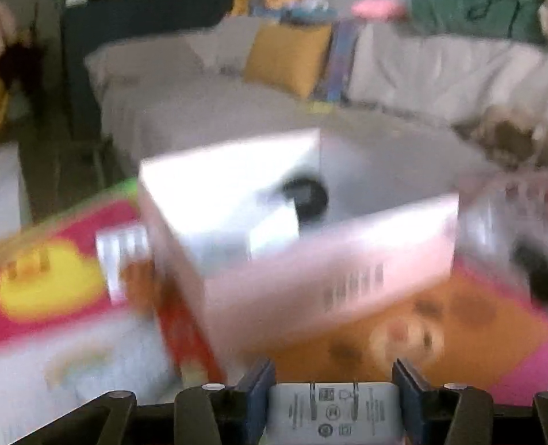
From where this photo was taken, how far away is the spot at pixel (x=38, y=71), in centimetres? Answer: approximately 332.7 centimetres
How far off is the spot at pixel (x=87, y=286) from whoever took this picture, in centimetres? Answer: approximately 33.1 centimetres
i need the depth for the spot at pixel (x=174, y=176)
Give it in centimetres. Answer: approximately 38.7 centimetres
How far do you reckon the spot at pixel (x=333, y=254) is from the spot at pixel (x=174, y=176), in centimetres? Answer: approximately 19.1 centimetres
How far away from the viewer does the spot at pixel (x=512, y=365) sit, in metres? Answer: approximately 0.232 metres
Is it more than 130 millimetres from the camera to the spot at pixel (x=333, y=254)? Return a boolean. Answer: true
